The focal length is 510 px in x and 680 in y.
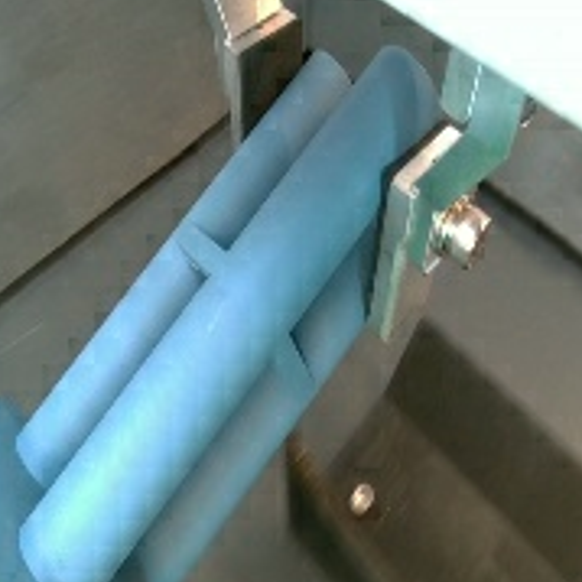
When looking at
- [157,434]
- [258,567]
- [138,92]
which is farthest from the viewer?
[138,92]

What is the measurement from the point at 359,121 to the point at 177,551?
0.092m

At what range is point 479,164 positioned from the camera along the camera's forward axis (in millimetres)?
116

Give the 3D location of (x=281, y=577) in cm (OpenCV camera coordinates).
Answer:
(-0.5, 10.7, 24.5)

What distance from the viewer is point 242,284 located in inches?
4.35

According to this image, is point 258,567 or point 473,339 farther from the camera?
point 473,339

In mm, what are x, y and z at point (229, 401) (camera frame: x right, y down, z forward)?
(-14, 18, 112)

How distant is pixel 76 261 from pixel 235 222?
9.73 inches

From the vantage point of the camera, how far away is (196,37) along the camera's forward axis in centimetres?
38.5

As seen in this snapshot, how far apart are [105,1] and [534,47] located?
0.344 metres

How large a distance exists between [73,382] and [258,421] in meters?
0.048

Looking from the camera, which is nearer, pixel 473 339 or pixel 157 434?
pixel 157 434

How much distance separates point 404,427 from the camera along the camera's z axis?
0.900ft

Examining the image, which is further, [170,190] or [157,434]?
[170,190]

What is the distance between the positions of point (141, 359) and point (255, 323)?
35mm

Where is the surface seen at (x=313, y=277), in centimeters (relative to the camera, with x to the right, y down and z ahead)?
(0.5, -0.2, 11.5)

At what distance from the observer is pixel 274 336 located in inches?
4.48

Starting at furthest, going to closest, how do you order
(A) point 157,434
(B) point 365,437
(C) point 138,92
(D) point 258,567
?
(C) point 138,92 → (B) point 365,437 → (D) point 258,567 → (A) point 157,434

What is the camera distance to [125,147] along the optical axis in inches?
14.24

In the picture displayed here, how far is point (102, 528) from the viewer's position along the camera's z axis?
10.3cm

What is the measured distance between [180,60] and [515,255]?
25.7 centimetres

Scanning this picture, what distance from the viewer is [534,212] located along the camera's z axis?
0.339 m

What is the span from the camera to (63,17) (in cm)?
33.9
